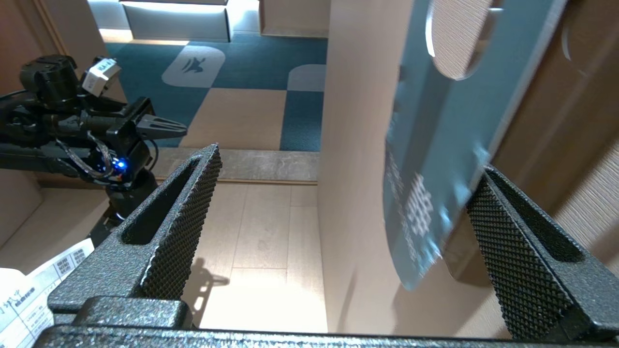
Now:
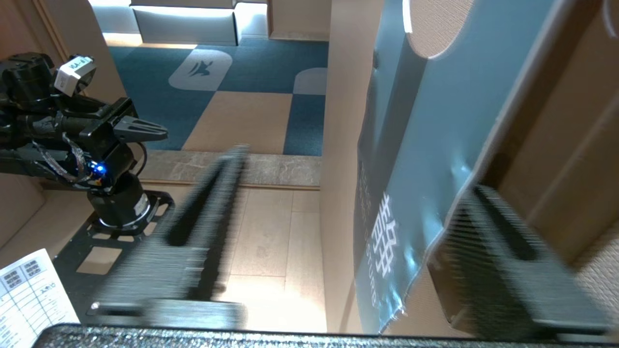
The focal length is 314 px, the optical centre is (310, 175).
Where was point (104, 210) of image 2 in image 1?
[122, 205]
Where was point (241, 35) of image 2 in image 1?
[233, 31]
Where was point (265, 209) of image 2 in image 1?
[264, 204]
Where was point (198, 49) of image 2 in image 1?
[191, 45]
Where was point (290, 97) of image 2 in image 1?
[285, 93]
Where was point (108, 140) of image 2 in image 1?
[131, 138]
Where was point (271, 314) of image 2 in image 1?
[274, 304]
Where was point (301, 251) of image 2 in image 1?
[301, 243]
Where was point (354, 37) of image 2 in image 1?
[360, 41]
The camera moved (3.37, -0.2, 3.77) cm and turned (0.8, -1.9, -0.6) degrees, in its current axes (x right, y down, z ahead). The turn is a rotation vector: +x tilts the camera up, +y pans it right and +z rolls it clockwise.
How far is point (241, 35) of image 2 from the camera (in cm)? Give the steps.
In image 1: (233, 31)
Lens distortion: small
Without the rotation = (233, 31) rotated by (-0.8, 1.9, 0.6) degrees = (246, 37)
Disparity in x = 246 − 241 = 5 px, too small to triangulate
Estimated depth ≈ 283.7 cm
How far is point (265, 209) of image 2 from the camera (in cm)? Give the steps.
In image 1: (264, 204)
Lens distortion: small
Without the rotation = (264, 204) rotated by (-0.8, 1.9, 0.6) degrees = (274, 208)
Disparity in x = 274 − 265 = 9 px, too small to triangulate
Estimated depth ≈ 130.0 cm
